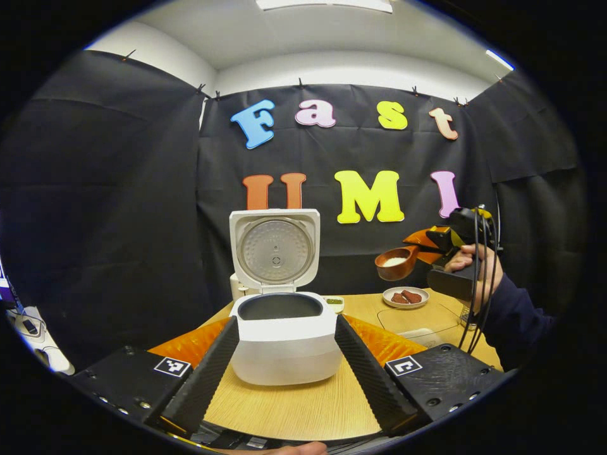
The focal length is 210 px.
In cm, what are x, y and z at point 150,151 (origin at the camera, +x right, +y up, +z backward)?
(-62.7, 36.1, -59.8)

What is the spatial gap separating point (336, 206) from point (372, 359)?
0.854m

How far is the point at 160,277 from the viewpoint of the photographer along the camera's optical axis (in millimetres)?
640

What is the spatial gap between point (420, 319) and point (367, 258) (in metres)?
0.427

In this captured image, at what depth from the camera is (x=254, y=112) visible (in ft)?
3.033

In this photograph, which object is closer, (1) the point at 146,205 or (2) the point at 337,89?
(1) the point at 146,205

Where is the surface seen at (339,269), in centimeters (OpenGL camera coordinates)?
(16.2, -21.4, -88.0)

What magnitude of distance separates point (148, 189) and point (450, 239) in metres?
0.955

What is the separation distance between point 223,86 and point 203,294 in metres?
1.434

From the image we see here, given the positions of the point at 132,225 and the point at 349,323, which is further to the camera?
the point at 132,225

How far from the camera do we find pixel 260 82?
930 millimetres

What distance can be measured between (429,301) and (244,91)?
1.523 m

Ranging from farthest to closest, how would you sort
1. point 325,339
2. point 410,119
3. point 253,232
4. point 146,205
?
1. point 410,119
2. point 146,205
3. point 253,232
4. point 325,339

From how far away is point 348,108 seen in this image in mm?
888

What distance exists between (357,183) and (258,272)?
0.657 metres

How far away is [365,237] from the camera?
88.2 centimetres

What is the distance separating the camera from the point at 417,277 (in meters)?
0.848

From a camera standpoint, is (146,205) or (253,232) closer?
(253,232)

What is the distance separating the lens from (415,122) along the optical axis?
0.857 meters

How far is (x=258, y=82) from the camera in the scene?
93.1 centimetres

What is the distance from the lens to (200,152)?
90.3 cm

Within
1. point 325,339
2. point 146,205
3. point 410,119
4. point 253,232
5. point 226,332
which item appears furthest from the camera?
point 410,119

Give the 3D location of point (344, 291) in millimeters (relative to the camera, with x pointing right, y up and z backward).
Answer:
(193, -330, -873)
